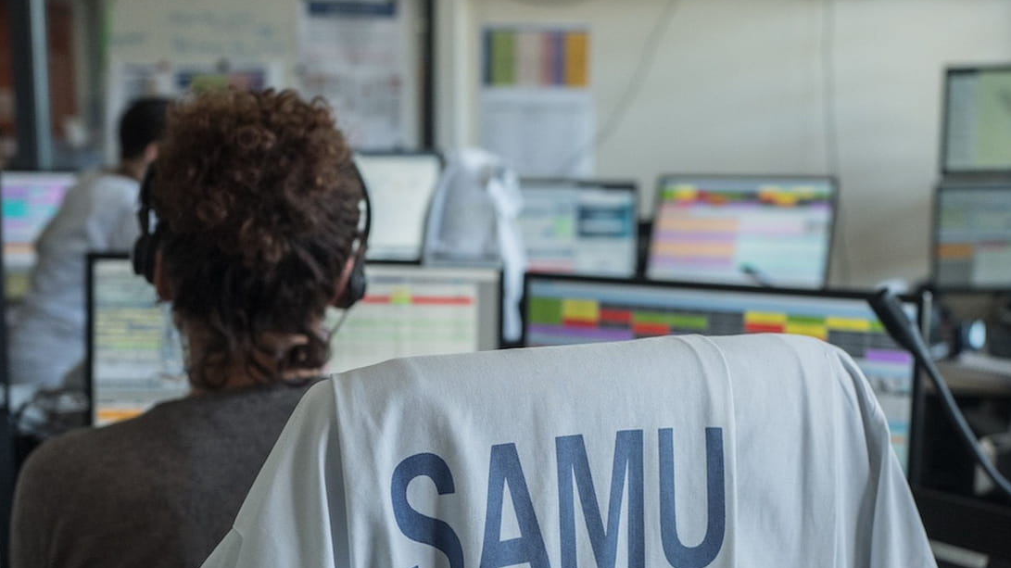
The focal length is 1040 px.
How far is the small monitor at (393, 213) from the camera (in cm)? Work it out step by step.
Edge pixels: (399, 153), (399, 260)
True size ≈ 31.8 cm
Size in the image = 260 − 153 = 107 px
Distance = focal length × true size / size in the image = 1040 × 31.8 / 107 = 309.1 cm
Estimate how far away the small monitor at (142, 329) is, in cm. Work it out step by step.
Edge pixels: (117, 254), (128, 418)
True size ≈ 24.6 cm
Size in the image = √((128 − 117)² + (418 − 254)²) = 164 px
Distance = focal length × true size / size in the image = 1040 × 24.6 / 164 = 156.0 cm
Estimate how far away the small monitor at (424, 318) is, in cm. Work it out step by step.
Edge pixels: (334, 330), (500, 330)
True size ≈ 24.7 cm
Size in the image = 500 − 334 = 166 px
Distance = focal length × true size / size in the image = 1040 × 24.7 / 166 = 154.7 cm
